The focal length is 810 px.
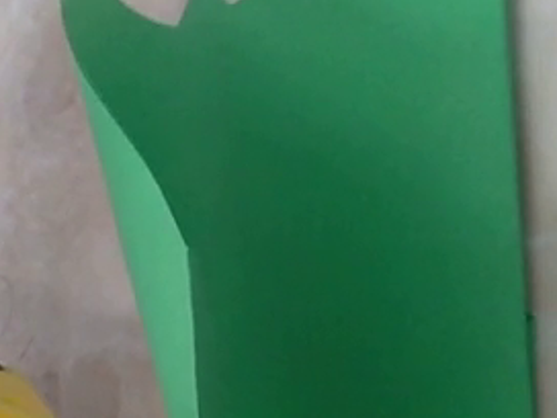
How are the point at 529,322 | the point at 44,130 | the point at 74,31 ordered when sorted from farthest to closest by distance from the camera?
the point at 44,130, the point at 74,31, the point at 529,322

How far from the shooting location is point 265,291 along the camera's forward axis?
11.6 cm

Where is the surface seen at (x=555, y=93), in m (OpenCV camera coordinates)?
(0.029, -0.012, 0.089)

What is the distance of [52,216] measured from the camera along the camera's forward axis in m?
0.193

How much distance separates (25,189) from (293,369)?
125mm

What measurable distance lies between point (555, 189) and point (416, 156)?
0.018 meters

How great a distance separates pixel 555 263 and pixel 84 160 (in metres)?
0.122

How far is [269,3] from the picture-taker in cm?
12.7

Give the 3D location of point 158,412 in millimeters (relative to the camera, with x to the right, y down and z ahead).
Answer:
(-22, 37, 141)

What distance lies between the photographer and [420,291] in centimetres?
9.6

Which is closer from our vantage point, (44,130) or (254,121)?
(254,121)

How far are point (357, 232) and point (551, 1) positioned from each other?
0.113 ft

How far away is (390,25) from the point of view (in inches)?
4.20

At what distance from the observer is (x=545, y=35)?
0.091 meters

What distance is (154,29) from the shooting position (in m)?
0.158

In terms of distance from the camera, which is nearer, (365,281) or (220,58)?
(365,281)

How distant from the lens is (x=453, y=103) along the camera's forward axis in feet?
0.318

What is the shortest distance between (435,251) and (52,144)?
0.130 meters

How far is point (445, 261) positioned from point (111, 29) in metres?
0.105

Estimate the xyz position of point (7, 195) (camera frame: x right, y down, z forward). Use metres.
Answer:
(-0.076, -0.004, 0.221)

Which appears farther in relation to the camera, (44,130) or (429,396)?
(44,130)

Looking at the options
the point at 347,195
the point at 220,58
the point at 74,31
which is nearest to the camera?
the point at 347,195

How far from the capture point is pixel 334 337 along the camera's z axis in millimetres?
104
